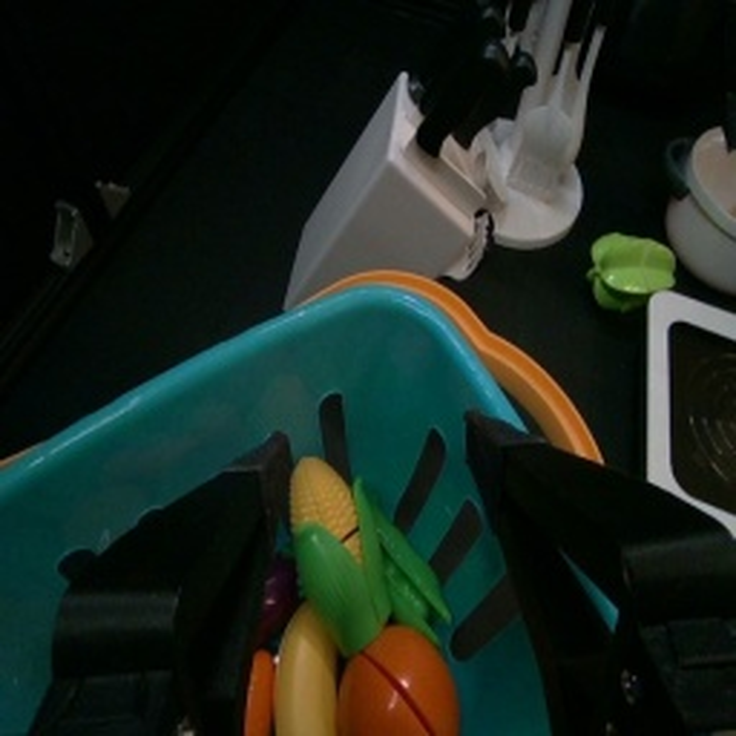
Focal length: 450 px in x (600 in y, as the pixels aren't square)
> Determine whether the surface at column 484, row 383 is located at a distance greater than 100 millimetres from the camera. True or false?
true
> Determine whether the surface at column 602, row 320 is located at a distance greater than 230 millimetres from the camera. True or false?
true
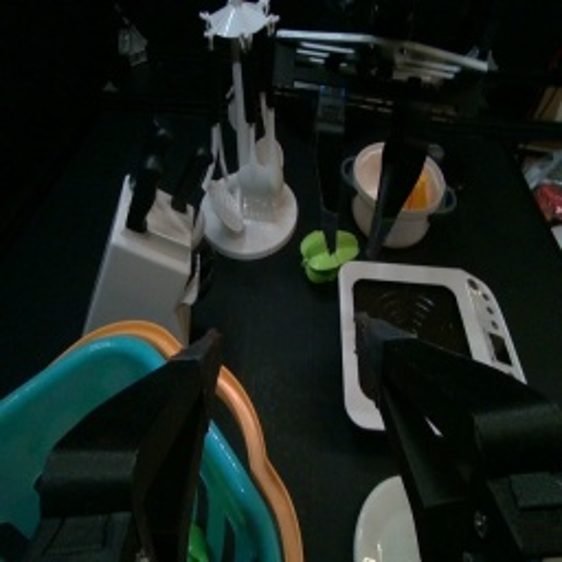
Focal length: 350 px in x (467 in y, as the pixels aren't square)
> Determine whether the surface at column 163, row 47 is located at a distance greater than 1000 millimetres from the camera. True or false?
false
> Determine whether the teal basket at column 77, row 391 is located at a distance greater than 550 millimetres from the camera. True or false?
false
